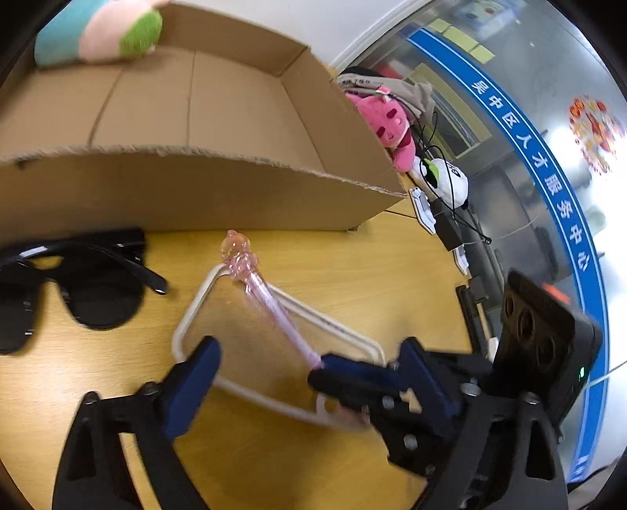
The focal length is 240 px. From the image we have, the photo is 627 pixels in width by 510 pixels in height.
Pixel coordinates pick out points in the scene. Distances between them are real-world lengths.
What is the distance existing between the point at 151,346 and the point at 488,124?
0.893 m

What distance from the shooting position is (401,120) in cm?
39.6

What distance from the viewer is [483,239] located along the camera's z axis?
577 millimetres

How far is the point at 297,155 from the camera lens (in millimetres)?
252

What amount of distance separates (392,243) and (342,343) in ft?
0.599

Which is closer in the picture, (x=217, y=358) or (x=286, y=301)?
(x=217, y=358)

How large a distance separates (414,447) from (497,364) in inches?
3.51

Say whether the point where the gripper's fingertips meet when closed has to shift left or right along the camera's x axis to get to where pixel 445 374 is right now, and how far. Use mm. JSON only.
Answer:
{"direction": "right", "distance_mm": 55}

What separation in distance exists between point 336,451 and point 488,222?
72.0 centimetres

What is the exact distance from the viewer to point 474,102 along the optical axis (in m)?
0.497

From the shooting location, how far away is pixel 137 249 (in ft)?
0.362

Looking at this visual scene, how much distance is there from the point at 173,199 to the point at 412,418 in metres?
0.157

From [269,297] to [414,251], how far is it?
11.46 inches

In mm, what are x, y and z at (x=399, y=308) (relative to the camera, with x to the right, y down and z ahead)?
(104, 46, 267)

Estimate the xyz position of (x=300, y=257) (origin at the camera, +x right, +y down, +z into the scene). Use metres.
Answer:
(-0.008, -0.010, 0.200)

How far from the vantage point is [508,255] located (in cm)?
52.9

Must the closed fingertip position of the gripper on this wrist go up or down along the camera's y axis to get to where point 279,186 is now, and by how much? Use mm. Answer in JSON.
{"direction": "up", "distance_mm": 78}

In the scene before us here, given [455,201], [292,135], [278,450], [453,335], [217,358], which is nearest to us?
[217,358]

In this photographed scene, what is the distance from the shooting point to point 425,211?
0.447 meters

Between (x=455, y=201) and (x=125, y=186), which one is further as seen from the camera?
(x=455, y=201)

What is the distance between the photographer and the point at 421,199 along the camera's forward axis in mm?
471

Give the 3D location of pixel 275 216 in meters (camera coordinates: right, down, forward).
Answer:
(-0.024, -0.037, 0.161)

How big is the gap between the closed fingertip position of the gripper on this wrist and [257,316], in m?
0.043

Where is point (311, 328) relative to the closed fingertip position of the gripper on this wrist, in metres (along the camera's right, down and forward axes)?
(0.001, 0.009, 0.048)

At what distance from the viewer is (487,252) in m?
0.573

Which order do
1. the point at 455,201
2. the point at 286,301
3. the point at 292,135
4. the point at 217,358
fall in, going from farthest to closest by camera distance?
the point at 455,201 > the point at 292,135 > the point at 286,301 > the point at 217,358

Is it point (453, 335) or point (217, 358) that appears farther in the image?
point (453, 335)
